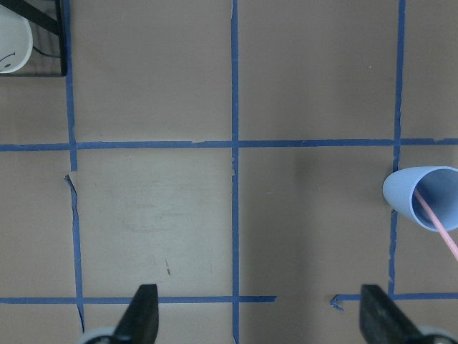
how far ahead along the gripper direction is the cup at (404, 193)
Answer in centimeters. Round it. 26 cm
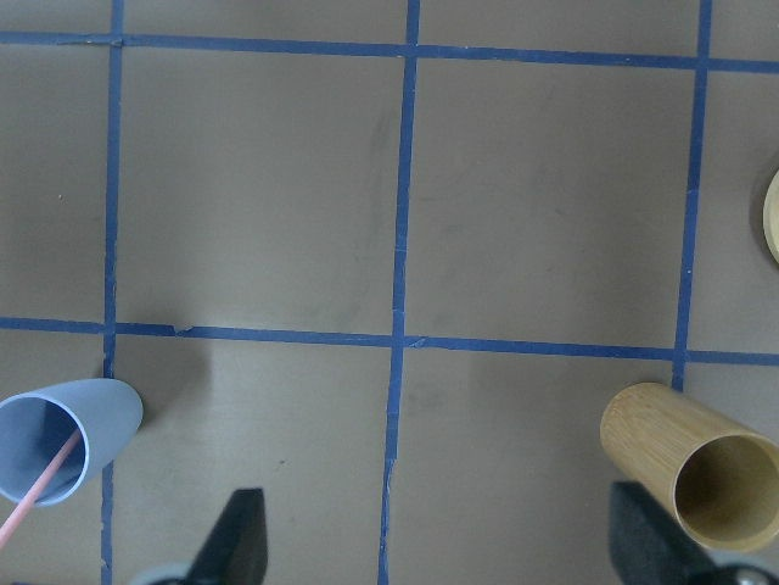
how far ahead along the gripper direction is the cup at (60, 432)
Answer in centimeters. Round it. 29 cm
